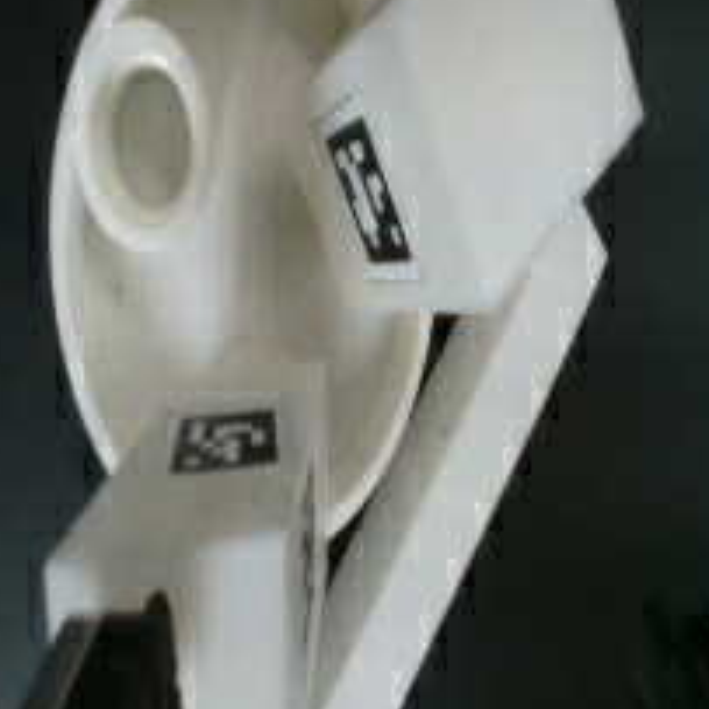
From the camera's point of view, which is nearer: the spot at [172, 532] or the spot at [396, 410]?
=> the spot at [172, 532]
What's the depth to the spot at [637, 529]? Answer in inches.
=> ~8.9 inches
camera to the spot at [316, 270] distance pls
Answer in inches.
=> ~6.9 inches
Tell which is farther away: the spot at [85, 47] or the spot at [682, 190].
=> the spot at [682, 190]
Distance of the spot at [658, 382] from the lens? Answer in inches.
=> ~8.6 inches
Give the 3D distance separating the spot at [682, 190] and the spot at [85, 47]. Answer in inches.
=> ~8.1 inches
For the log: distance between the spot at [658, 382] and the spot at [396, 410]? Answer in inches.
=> ~4.8 inches
